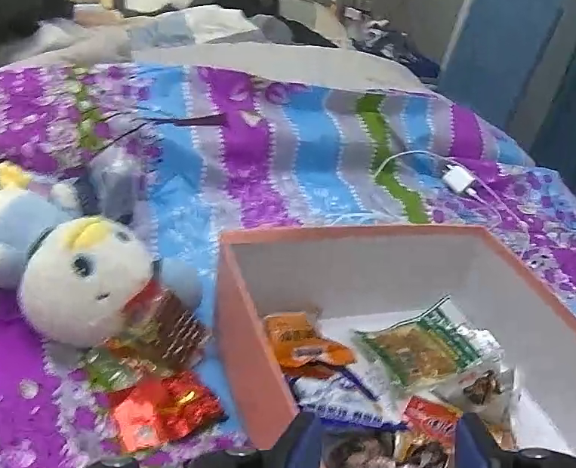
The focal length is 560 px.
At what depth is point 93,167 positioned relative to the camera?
0.632 m

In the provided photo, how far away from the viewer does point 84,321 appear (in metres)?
0.478

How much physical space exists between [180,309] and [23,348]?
164 millimetres

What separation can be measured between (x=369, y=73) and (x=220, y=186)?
24.08 inches

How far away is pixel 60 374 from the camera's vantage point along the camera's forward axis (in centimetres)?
48.2

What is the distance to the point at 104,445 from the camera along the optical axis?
17.05 inches

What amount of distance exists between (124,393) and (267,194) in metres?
0.423

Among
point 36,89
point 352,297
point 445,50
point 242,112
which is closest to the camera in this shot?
point 352,297

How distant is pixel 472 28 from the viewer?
1.904 metres

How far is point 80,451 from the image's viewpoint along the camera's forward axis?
1.375ft

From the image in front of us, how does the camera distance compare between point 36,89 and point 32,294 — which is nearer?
point 32,294

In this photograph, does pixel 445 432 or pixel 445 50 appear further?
pixel 445 50

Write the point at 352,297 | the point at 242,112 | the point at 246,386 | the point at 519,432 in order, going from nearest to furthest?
the point at 246,386
the point at 519,432
the point at 352,297
the point at 242,112

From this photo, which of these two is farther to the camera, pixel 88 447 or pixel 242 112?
pixel 242 112

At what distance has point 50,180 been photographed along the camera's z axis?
650mm

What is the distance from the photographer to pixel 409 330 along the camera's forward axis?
614 mm

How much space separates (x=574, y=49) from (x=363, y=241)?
2254 mm

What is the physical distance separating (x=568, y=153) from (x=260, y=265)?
2.321 metres

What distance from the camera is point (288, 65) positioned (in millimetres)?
1171

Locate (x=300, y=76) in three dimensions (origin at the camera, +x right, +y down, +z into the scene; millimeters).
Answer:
(17, -317, 1111)

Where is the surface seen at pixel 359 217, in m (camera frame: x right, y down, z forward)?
(0.103, -0.025, 0.811)

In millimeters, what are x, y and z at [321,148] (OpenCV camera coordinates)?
(50, -134, 878)

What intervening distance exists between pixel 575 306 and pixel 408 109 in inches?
18.21
